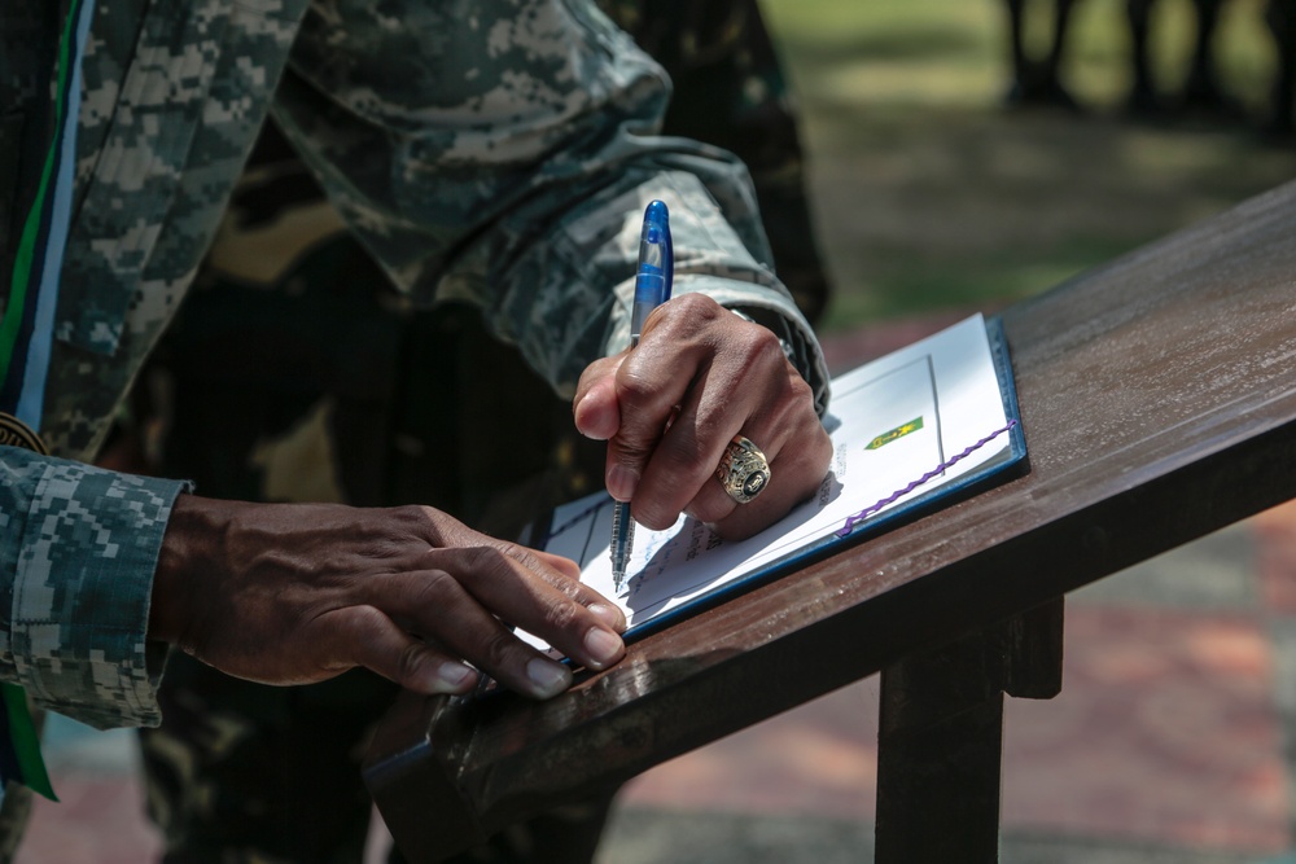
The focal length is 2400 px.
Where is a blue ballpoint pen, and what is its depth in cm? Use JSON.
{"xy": [647, 302], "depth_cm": 85.7}
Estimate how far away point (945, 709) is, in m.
0.759
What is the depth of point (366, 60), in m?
0.980
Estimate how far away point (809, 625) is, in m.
0.717
